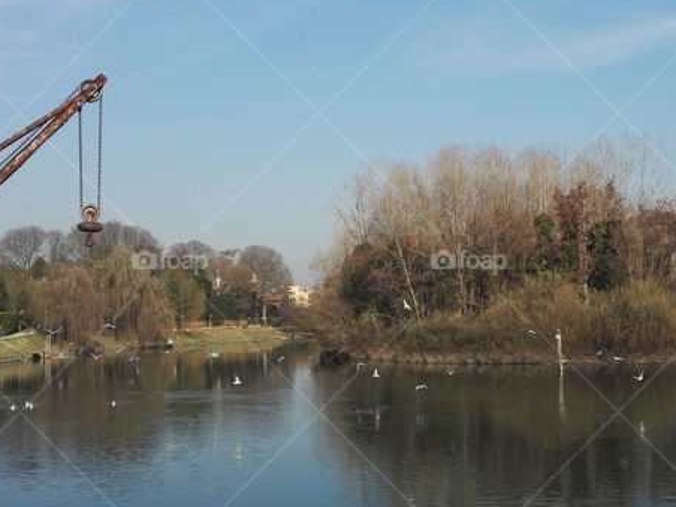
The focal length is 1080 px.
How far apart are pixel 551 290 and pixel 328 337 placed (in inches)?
676

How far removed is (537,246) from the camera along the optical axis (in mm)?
56922

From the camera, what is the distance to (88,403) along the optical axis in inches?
1591

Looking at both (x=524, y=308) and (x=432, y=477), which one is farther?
(x=524, y=308)

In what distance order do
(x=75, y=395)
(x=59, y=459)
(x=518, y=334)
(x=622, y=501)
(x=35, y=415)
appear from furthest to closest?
(x=518, y=334)
(x=75, y=395)
(x=35, y=415)
(x=59, y=459)
(x=622, y=501)

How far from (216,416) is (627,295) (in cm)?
2421

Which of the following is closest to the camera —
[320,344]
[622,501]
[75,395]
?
[622,501]

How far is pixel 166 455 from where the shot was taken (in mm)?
27708

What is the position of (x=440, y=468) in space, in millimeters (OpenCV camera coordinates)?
(2335, 4879, 24502)

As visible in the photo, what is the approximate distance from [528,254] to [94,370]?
77.8 ft

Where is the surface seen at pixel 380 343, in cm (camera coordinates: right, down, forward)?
(247, 511, 6168)

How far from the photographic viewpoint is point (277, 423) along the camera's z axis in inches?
1332

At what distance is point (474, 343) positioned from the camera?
55.5m

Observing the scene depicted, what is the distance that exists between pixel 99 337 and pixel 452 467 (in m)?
54.1

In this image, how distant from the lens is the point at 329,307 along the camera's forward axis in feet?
218

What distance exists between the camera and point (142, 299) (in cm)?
7849

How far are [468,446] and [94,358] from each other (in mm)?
46001

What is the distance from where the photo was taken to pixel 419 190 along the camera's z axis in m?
62.3

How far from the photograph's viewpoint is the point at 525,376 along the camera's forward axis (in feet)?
157

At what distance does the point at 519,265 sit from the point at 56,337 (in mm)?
33879

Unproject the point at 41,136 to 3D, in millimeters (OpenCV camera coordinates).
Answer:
(-6057, -2405, 22747)

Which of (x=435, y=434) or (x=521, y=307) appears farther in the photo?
(x=521, y=307)
